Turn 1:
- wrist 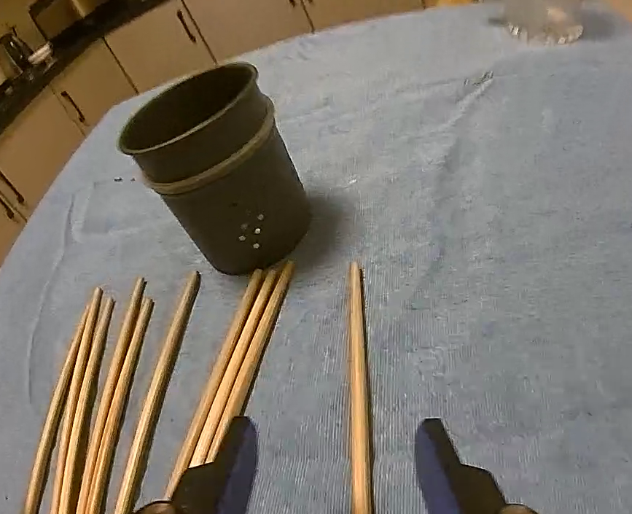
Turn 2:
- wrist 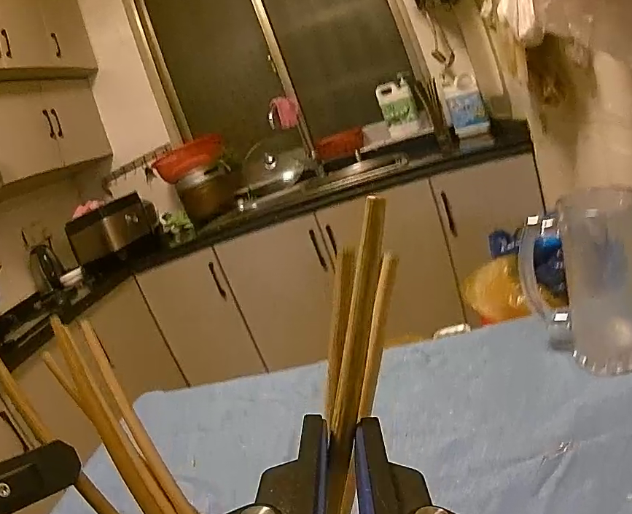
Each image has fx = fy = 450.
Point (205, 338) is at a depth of 1.59 meters.
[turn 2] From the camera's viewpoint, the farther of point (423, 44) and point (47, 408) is point (423, 44).
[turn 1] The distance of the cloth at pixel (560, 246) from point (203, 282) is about 0.21 meters.
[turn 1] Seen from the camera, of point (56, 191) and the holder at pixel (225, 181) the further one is point (56, 191).
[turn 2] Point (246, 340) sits 1.57 meters from the camera.
